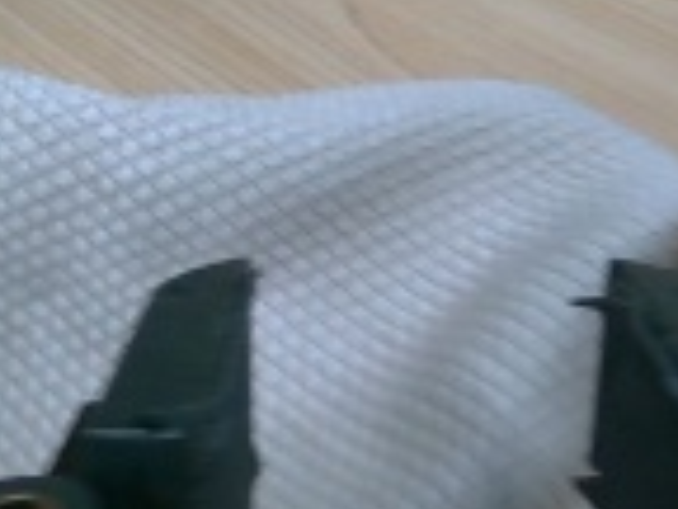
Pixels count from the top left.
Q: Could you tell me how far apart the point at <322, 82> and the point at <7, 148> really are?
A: About 3.5 inches
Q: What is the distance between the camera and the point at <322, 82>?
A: About 8.3 inches
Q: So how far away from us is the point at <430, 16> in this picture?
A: About 8.8 inches
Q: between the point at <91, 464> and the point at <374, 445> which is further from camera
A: The point at <374, 445>
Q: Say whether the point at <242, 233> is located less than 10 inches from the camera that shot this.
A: Yes
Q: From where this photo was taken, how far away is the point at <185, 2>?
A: About 8.9 inches
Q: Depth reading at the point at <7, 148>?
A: About 5.3 inches
